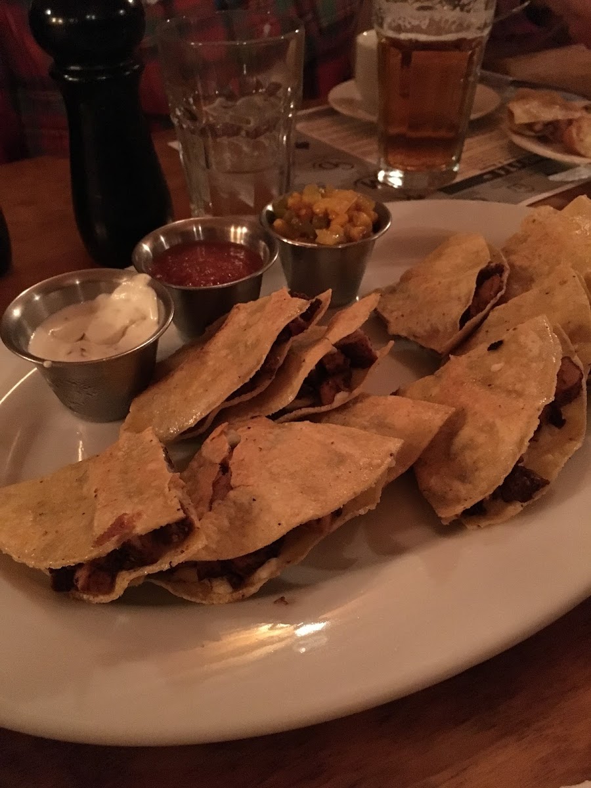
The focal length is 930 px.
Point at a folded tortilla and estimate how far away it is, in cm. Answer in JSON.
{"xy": [274, 500], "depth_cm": 39.9}
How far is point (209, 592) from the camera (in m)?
0.392
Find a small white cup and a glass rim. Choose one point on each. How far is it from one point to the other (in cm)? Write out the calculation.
Small white cup: at (367, 69), depth ~ 68.4 cm
Glass rim: at (236, 13), depth ~ 64.2 cm
Difference in the image plane ~ 9.7 cm
Depth difference = 68.4 - 64.2 = 4.2 cm
Straight-line distance = sqrt(difference in the image plane**2 + depth difference**2) = sqrt(9.7**2 + 4.2**2) = 10.6 cm
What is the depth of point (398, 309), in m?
0.509
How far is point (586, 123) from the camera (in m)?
0.619
